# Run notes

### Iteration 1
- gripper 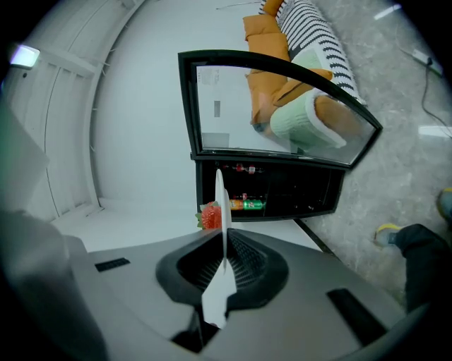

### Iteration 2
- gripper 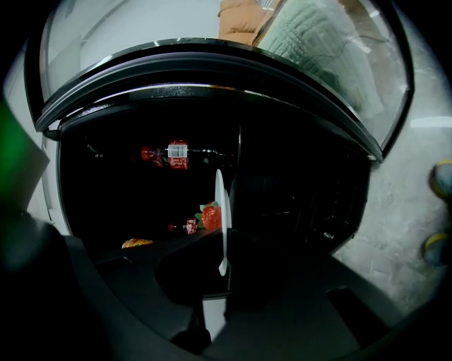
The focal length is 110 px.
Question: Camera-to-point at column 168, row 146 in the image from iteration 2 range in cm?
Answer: 15.4 centimeters.

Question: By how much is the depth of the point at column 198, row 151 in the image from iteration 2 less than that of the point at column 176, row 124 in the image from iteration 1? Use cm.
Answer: 72.7 centimeters.

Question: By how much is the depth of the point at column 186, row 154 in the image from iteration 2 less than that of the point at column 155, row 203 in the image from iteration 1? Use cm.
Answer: 90.1 centimeters.

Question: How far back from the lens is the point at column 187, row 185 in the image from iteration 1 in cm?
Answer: 102.8 centimeters.

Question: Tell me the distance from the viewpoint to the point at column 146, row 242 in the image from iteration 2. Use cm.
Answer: 17.5 centimeters.

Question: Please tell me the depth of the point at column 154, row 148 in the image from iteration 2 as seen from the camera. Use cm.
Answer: 16.7 centimeters.

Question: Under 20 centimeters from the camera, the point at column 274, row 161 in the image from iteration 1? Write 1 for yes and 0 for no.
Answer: 0

